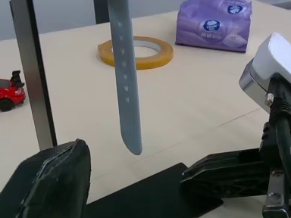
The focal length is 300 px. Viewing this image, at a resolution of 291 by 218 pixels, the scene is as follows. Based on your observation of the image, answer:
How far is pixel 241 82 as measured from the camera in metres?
0.184

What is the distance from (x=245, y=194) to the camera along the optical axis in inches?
8.62

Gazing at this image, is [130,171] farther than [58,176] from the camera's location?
Yes

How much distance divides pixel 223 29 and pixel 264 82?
1.153ft

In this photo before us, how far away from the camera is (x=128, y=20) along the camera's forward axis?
14.4cm

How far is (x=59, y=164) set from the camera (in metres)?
0.074

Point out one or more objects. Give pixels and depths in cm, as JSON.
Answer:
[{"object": "stand", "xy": [29, 78], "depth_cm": 15.4}]

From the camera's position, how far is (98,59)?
19.48 inches

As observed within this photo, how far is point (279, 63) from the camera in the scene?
0.158m

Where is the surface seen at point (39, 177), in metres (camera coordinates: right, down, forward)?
(-0.023, 0.015, 0.067)

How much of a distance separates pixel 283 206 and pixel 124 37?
0.118 meters

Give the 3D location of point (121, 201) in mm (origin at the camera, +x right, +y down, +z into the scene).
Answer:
(-19, 75, 240)

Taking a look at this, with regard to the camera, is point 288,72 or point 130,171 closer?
point 288,72

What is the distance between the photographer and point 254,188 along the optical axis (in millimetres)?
211

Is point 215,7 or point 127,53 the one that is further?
point 215,7

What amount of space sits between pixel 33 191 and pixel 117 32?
102 mm

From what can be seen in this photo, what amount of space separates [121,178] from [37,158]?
19.5 centimetres

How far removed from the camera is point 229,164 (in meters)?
0.219
